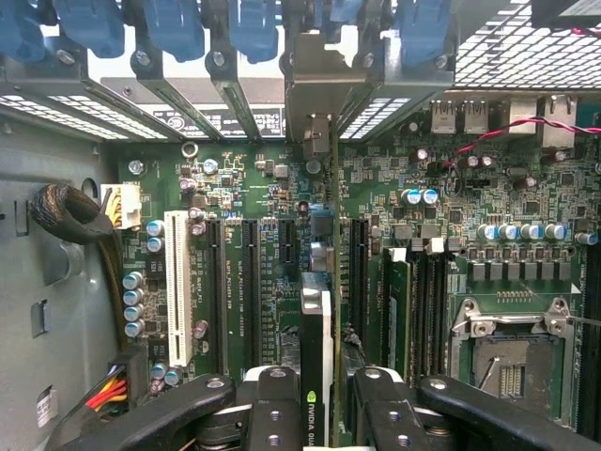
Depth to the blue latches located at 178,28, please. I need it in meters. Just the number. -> 0.087
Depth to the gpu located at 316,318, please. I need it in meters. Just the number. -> 0.137
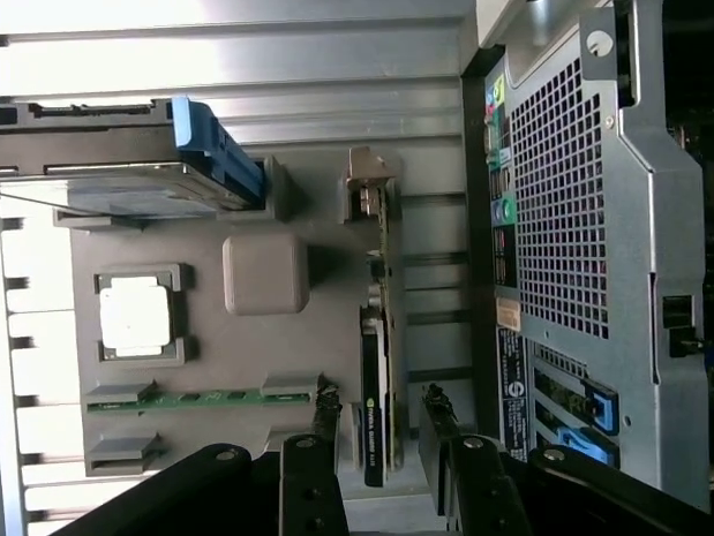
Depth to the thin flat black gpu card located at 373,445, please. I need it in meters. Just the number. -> 0.232
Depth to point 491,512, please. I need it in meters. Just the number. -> 0.077
